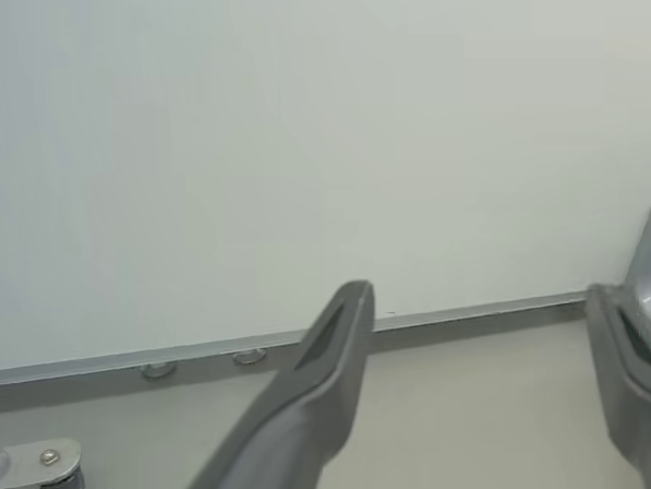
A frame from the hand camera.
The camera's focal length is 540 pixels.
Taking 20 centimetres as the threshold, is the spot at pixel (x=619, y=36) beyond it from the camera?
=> yes
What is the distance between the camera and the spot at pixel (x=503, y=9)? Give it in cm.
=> The camera is 47.3 centimetres from the spot at pixel (x=503, y=9).
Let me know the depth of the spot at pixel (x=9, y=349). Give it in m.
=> Somewhere near 0.558 metres.
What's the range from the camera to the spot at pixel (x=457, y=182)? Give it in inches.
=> I'd estimate 22.0 inches.
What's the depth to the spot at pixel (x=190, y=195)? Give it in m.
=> Around 0.511 metres.
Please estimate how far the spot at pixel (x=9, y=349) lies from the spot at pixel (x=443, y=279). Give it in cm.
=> I get 43.0 centimetres.
